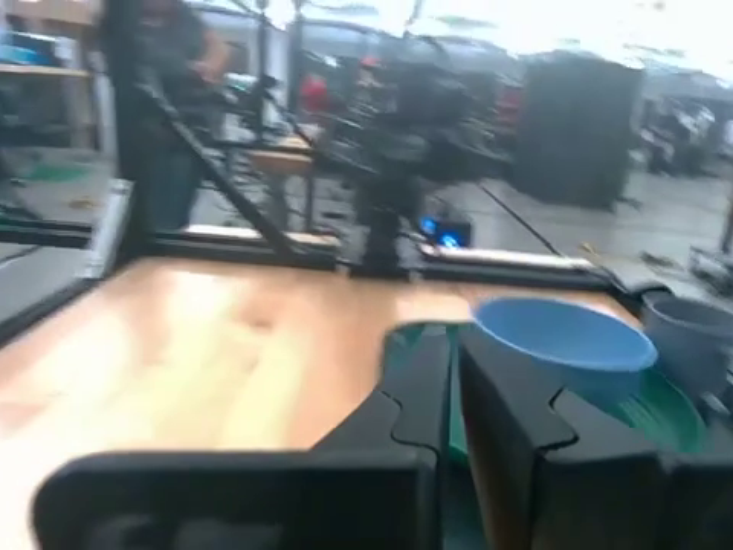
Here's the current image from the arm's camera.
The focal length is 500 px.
Is the bowl seen at (562, 332) less than 270mm away from where the picture was taken? Reply YES or NO. Answer: NO
I need to know which is nearer the camera, point (6, 359) or point (556, 446). Answer: Point (556, 446)
What is the depth value of point (642, 243), in mm? Answer: 4199mm
i need the depth for point (558, 129)
(in mm) Answer: 4500mm
Check: point (272, 287) nearer than 1000mm to camera? Reply YES or NO. Answer: YES
From the camera's point of view, which is nearer: point (640, 193) or point (420, 523)? Answer: Point (420, 523)
